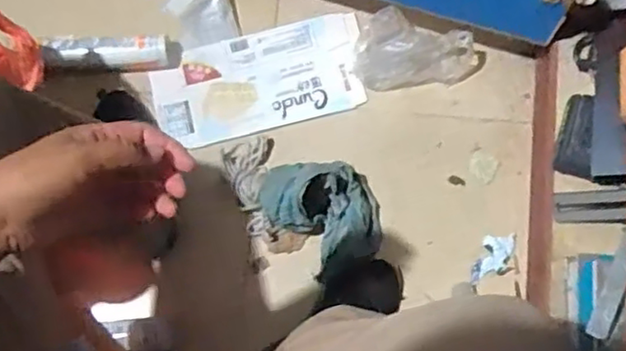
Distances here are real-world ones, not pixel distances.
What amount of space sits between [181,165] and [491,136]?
0.646m

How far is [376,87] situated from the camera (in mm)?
1022

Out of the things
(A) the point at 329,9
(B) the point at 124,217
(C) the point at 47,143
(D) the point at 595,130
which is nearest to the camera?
(C) the point at 47,143

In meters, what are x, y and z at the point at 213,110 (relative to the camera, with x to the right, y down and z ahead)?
(-0.156, -0.102, 1.026)

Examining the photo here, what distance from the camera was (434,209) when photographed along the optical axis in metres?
0.979

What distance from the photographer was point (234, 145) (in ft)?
3.301

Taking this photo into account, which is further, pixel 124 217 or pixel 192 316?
pixel 192 316

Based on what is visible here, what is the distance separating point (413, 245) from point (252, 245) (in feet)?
0.783

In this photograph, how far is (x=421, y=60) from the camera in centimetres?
101.0

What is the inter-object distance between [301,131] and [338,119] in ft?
0.195

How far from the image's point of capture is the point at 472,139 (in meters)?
1.004

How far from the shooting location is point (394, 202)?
3.230 ft

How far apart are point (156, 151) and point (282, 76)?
1.920ft

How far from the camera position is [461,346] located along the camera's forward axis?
0.495m

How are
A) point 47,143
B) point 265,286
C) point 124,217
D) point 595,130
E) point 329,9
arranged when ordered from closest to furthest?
point 47,143
point 124,217
point 595,130
point 265,286
point 329,9

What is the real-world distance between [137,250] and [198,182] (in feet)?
0.449

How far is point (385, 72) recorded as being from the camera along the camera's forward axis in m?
1.013

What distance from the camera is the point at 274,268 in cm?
96.6

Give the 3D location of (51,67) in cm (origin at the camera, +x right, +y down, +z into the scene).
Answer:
(-41.0, -16.9, 102.5)

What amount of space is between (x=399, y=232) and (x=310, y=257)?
14.0 centimetres

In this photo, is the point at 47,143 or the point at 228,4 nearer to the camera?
the point at 47,143

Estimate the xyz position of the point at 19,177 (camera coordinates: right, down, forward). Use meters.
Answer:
(-0.185, 0.002, 0.408)

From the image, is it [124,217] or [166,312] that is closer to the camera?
[124,217]
